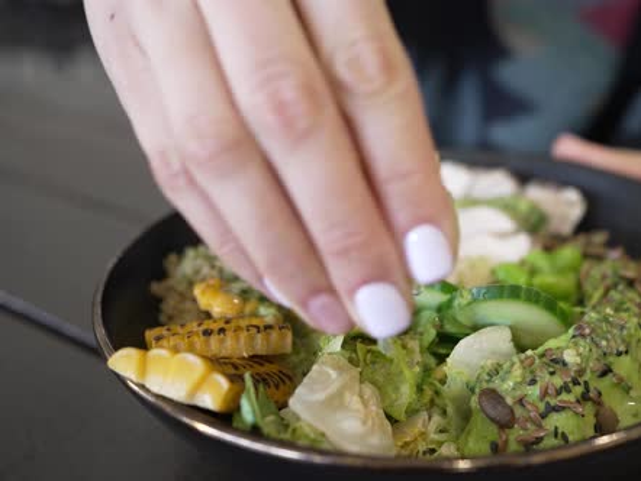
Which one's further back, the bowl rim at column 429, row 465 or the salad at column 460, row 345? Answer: The salad sits farther back.
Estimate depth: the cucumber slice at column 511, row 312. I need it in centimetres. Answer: The cucumber slice at column 511, row 312 sits about 37.5 cm away.
